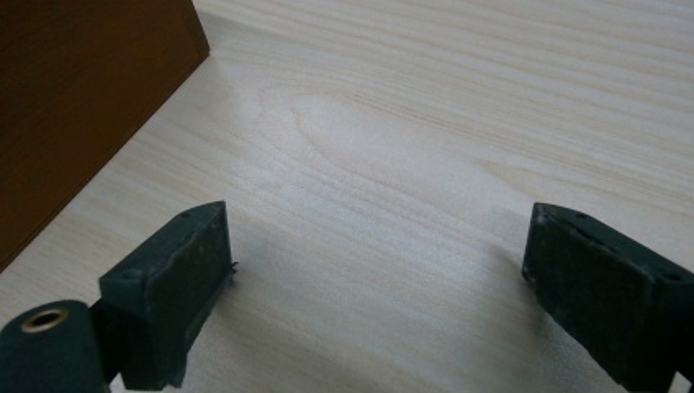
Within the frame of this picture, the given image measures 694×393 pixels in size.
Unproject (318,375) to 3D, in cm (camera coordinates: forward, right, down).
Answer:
(8.9, -0.7, 4.5)

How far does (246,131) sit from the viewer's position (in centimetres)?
12.7

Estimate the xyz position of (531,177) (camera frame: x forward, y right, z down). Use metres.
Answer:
(0.116, 0.061, -0.006)

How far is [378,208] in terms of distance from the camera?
112mm

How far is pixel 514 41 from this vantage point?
0.486ft

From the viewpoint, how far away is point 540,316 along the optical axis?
9.6cm

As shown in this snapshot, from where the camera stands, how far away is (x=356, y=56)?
145 mm

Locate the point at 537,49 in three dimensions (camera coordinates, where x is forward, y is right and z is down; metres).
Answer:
(0.146, 0.079, -0.060)

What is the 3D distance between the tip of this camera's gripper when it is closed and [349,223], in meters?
0.009

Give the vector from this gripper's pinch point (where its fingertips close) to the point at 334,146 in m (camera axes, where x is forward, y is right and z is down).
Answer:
(0.011, -0.013, -0.024)

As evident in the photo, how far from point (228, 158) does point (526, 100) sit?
4.36 inches

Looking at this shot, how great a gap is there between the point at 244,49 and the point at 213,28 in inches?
0.83

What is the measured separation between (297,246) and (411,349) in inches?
1.67

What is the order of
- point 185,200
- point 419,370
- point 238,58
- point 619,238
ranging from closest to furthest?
point 619,238, point 419,370, point 185,200, point 238,58

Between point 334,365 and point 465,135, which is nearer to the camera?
point 334,365

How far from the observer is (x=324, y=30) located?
0.153m

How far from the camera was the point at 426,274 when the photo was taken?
0.102 meters

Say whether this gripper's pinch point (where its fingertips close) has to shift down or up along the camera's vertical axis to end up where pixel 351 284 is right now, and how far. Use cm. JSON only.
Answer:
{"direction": "down", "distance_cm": 1.8}

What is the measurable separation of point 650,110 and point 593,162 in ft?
0.121

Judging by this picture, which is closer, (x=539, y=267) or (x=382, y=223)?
(x=539, y=267)

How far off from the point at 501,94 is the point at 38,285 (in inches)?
6.44

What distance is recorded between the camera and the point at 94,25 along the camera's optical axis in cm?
10.0

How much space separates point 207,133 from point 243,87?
0.080 feet

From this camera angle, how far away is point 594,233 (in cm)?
7.0

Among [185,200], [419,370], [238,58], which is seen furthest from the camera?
[238,58]

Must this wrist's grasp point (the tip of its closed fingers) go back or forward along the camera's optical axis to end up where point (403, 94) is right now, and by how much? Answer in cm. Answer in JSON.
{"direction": "forward", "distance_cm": 2.2}

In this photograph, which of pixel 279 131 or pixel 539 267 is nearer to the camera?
pixel 539 267
